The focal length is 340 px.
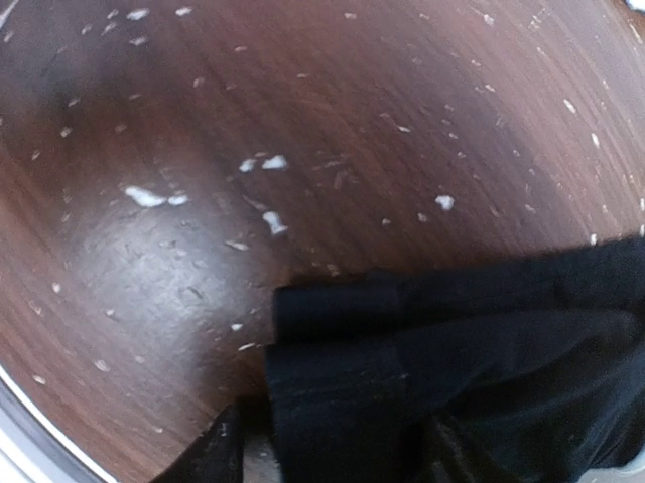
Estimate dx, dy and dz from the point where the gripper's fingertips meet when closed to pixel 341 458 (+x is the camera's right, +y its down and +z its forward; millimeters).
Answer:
(2, -3, -23)

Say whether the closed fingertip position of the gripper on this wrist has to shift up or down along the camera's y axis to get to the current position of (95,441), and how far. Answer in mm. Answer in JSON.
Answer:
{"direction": "down", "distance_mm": 18}

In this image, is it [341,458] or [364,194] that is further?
[364,194]

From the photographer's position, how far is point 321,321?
84mm

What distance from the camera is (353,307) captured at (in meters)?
0.085

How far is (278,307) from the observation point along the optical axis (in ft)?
0.278

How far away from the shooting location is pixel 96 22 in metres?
0.076

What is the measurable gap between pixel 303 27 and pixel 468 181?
0.220 feet

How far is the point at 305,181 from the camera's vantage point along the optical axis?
0.091 m

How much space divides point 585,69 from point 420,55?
8.0 cm

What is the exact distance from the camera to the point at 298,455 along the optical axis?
68 millimetres

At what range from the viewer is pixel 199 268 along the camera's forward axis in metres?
0.089

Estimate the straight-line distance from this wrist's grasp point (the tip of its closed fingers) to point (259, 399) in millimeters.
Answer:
23

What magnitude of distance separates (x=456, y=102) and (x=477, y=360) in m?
0.079

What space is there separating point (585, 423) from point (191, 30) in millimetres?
210

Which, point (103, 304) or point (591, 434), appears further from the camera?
point (591, 434)

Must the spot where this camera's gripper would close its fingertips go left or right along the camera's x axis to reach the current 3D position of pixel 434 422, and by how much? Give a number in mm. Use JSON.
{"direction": "right", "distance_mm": 27}

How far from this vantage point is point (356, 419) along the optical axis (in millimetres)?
69

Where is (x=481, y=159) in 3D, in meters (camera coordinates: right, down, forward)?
(0.048, -0.025, 0.097)

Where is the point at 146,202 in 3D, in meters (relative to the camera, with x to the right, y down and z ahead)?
(-0.050, -0.010, 0.085)

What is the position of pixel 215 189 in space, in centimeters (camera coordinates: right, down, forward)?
(-3.0, -1.3, 8.7)

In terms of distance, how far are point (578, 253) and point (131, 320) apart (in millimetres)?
156

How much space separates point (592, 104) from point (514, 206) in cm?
6.5

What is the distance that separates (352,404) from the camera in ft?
0.227
